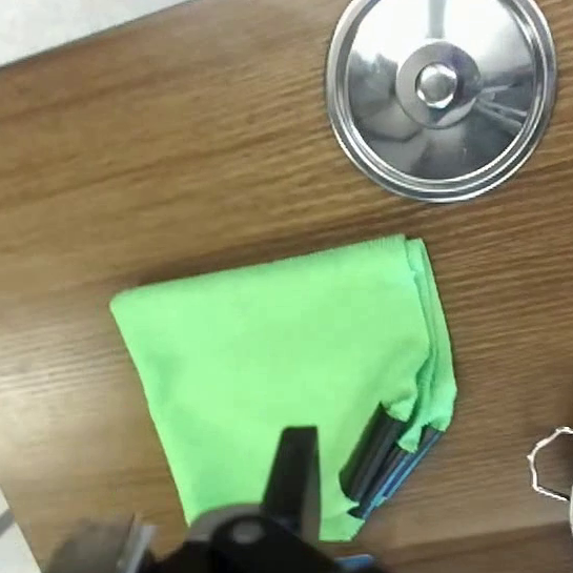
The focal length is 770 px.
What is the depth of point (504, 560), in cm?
41.6
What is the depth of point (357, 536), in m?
0.423
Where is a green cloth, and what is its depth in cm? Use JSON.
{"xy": [297, 341], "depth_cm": 37.1}
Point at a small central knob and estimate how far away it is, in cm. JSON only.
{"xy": [436, 80], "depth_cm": 32.9}
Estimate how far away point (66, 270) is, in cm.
38.6
